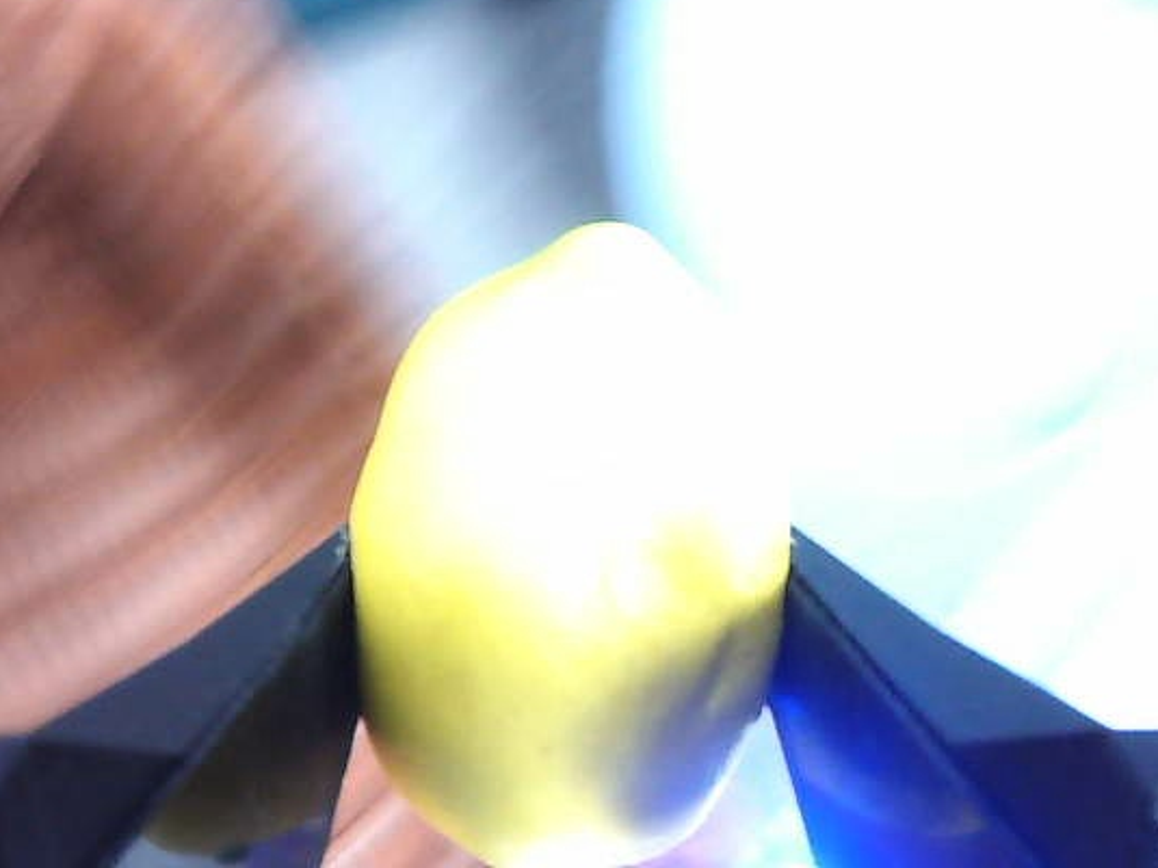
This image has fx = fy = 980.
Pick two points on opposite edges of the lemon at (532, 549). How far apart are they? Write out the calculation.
Physical size ≈ 4.9 cm
Edges: (353, 562), (789, 532)
Apparent size = √((789 − 353)² + (562 − 532)²) = 437 px
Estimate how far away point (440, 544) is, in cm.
10.1
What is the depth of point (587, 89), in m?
0.318
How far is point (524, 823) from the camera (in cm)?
10.4
